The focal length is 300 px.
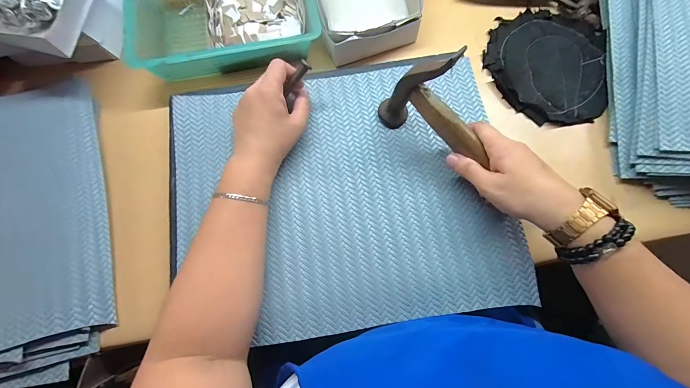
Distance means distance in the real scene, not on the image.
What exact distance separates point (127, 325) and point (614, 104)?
66.2cm

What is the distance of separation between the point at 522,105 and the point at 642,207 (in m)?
0.195

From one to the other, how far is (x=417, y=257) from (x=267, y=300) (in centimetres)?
17.2

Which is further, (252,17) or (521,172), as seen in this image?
(252,17)

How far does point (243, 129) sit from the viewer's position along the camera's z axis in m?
0.326

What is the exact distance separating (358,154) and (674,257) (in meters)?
0.675

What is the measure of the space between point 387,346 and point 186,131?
1.111 ft

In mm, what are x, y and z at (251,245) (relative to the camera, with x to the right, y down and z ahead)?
(-97, 54, 309)

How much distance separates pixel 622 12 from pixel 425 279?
0.448 m

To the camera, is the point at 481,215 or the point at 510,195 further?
the point at 481,215

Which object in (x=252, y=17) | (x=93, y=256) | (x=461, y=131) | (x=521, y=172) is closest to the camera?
(x=521, y=172)

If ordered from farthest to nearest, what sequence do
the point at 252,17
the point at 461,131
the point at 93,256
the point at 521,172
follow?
the point at 252,17, the point at 93,256, the point at 461,131, the point at 521,172

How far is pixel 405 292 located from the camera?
0.328 metres

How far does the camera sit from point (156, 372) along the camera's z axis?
23.0 cm

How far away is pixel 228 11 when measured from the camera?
403 mm

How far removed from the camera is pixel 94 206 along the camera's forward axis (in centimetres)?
36.0

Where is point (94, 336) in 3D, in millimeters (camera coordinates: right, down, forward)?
(-276, 157, 326)

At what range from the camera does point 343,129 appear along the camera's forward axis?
0.378m

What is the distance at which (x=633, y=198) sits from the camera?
1.230ft

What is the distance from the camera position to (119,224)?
36.2 centimetres

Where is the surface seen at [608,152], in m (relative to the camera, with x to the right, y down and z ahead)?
(0.343, -0.054, 0.384)

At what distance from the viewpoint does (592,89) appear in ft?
1.331

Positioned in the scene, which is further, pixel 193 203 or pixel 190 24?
pixel 190 24
